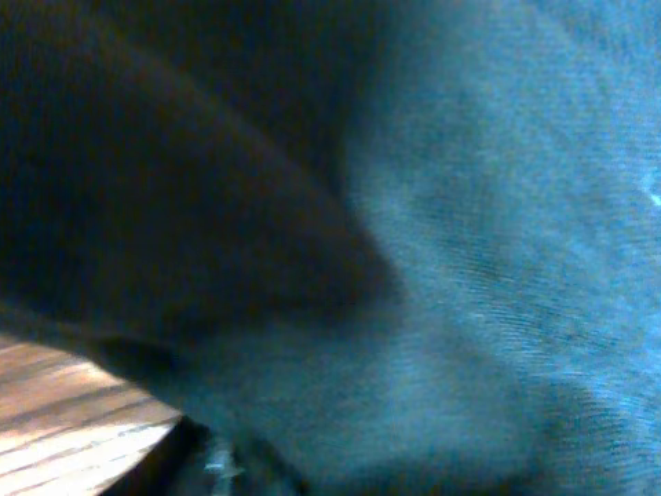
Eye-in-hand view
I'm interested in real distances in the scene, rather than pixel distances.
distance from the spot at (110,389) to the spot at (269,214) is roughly 2 inches
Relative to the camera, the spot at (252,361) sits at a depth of 4 inches.
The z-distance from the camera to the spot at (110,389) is 3 inches.
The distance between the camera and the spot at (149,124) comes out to 3 inches.
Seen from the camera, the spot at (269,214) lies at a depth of 4 inches.
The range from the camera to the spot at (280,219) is 4 inches.
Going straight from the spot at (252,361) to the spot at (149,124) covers 2 inches.
